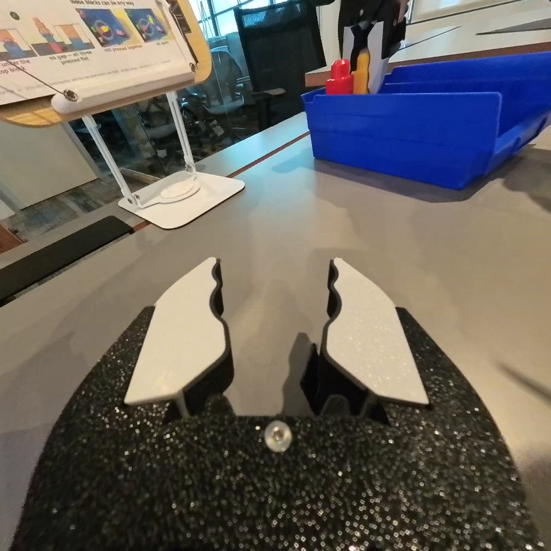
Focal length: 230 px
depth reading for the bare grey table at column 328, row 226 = 0.287 metres.
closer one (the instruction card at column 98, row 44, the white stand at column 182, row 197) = The instruction card.
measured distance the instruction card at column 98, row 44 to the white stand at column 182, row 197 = 0.197 metres.
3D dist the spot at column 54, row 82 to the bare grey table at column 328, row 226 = 0.346 metres.
